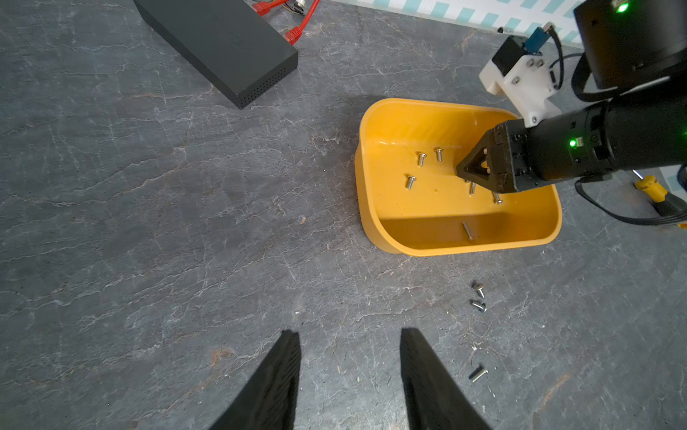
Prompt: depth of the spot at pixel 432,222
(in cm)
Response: around 30.7cm

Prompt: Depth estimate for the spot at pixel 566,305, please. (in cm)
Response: around 32.8cm

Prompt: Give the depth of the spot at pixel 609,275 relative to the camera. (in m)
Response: around 0.365m

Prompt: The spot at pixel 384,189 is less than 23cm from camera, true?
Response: no

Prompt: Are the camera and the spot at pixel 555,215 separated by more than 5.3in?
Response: yes

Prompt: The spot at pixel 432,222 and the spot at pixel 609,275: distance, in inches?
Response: around 12.1in

